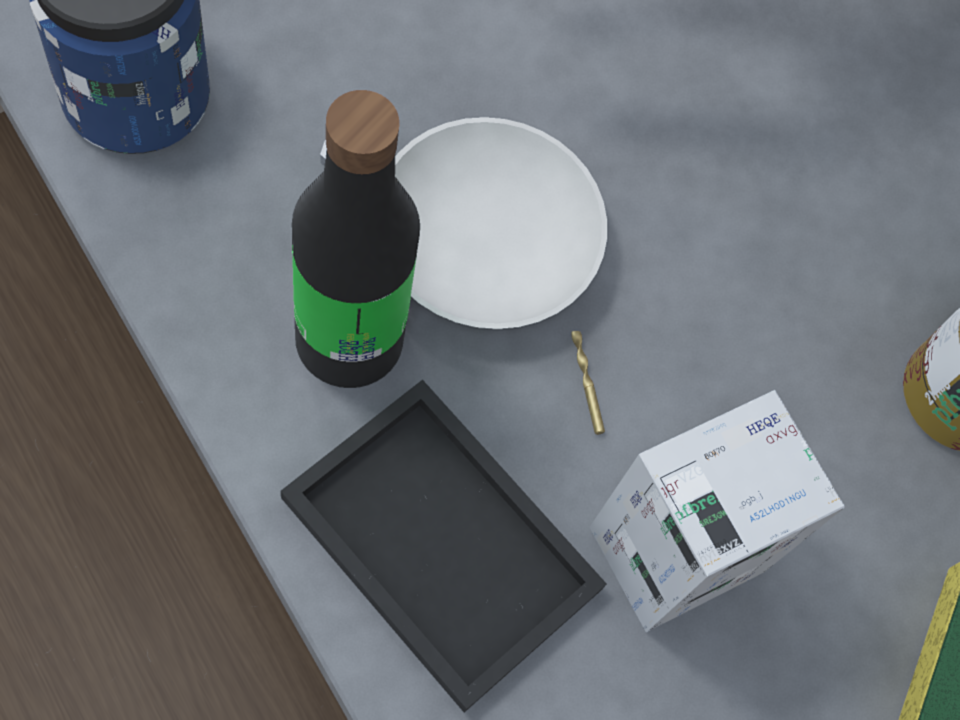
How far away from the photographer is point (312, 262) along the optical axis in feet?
2.181

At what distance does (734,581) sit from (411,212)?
253 mm

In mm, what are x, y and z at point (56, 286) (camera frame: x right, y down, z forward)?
(-477, -83, 1634)

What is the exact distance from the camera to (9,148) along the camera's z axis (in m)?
1.691

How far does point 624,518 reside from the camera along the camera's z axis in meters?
0.716

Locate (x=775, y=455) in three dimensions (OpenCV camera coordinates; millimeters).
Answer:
(136, 44, 666)

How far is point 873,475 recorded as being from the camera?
2.649 ft

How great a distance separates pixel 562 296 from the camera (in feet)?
2.636

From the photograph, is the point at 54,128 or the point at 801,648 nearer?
the point at 801,648

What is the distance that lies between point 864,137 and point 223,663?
91.0cm

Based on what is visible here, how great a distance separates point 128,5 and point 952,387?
46.8 cm

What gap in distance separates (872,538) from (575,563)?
170 mm

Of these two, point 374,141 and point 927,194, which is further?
point 927,194

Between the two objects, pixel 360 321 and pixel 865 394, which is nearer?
pixel 360 321

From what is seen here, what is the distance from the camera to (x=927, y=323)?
0.846 meters

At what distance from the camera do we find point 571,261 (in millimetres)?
822

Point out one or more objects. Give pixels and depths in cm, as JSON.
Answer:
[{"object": "box", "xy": [712, 509], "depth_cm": 65.3}]

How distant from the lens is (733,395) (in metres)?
0.816
